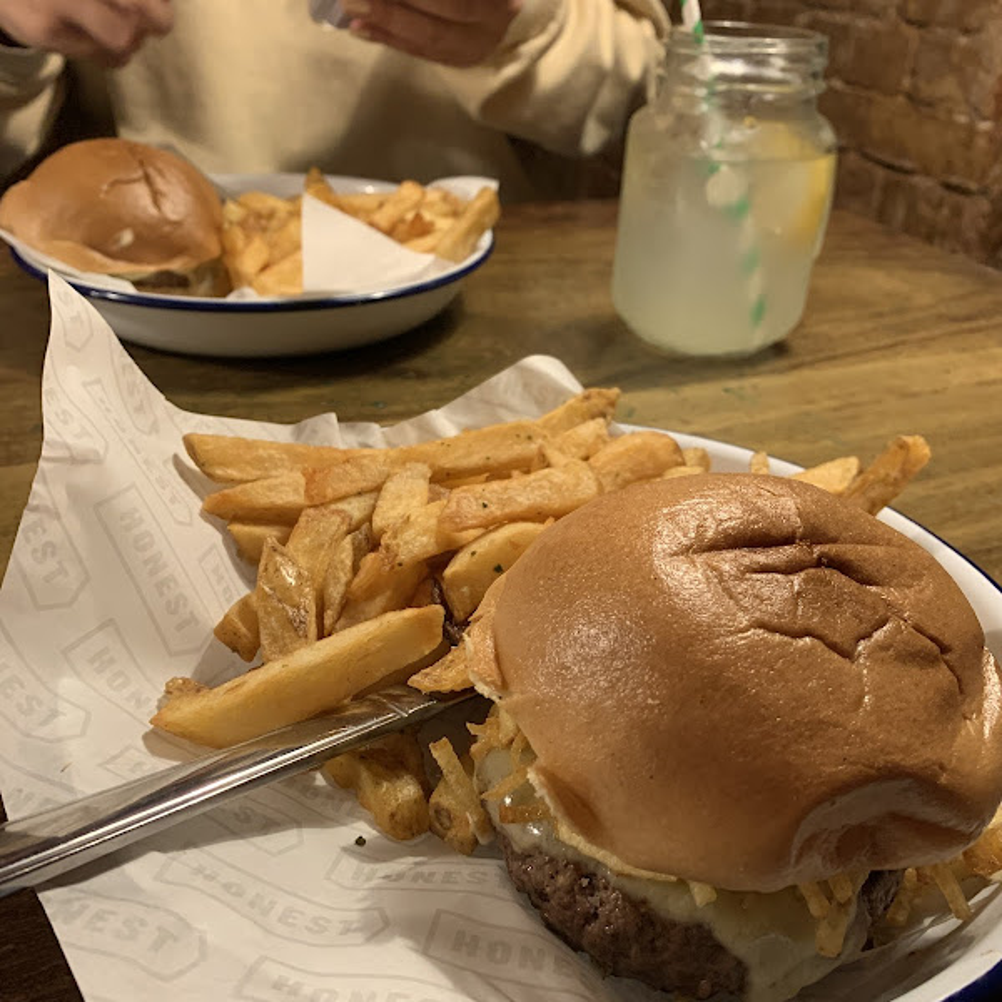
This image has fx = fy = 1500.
Tell me if the mason jar would slide into a 5 centimetres opening without touching the sides.
No.
Range to the lemon slice? Measure in cm. A rough figure will do.
60
Compare the real-world size of the jar lid rim at (748, 39) and the mason jar. Which is larger?
mason jar
How much does the lemon slice measure along its longest side? Measure in cm. A rough figure will do.
5
please estimate depth for the blue plate rim at (263, 304)
Measure in cm. A rough figure will do.
57
